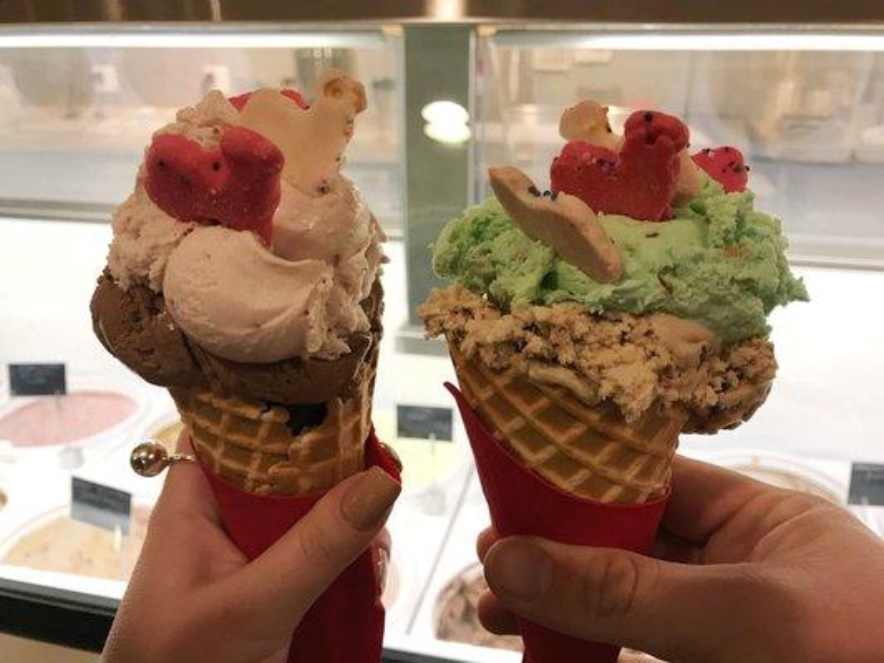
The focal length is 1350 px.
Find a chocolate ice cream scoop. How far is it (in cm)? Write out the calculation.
Position in the image: (198, 367)
Opposite edges: (95, 330), (354, 377)
Size in the image = √((354 − 95)² + (377 − 330)²) = 263 px
Real size ≈ 6.7 cm
Depth = focal length × real size ÷ size in the image = 1350 × 6.7 ÷ 263 = 34.4 cm
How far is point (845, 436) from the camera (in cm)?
49.4
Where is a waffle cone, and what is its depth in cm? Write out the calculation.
Position in the image: (574, 435)
Opposite edges: (458, 380), (670, 476)
Size in the image = √((670 − 458)² + (476 − 380)²) = 233 px
Real size ≈ 5.9 cm
Depth = focal length × real size ÷ size in the image = 1350 × 5.9 ÷ 233 = 34.2 cm
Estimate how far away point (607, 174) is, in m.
0.334
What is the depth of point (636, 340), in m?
0.327
